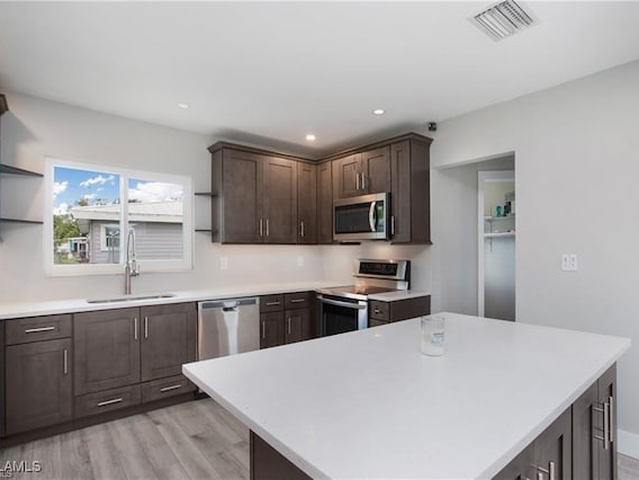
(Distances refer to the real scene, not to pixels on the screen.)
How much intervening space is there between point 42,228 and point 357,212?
2728 millimetres

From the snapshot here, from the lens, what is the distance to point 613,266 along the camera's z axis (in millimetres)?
2425

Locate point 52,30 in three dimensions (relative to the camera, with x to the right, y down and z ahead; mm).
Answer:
(-1449, -1132, 2018)

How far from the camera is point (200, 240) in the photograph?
3791 mm

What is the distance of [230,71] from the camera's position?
2.48 m

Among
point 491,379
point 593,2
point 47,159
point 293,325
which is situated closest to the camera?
point 491,379

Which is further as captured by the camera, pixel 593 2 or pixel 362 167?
pixel 362 167

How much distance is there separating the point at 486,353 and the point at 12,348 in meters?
2.77

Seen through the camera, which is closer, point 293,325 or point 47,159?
point 47,159

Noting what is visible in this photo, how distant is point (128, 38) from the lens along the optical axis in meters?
2.08

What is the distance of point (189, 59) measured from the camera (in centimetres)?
231

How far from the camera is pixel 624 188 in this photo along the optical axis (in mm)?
2376

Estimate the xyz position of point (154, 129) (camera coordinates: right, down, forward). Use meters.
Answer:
(-1.56, -1.05, 3.52)

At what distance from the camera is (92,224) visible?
3.25 m

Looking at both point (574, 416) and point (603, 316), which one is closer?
point (574, 416)

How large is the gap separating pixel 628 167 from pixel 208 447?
3.25 m

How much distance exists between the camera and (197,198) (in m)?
3.81

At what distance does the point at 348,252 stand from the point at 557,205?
7.53 feet

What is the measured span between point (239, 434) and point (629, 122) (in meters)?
3.31

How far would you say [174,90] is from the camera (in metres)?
2.78

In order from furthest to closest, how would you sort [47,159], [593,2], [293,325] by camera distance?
1. [293,325]
2. [47,159]
3. [593,2]

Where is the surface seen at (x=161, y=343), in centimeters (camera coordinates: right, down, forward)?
(-127, 83, 298)

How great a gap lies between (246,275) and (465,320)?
263cm
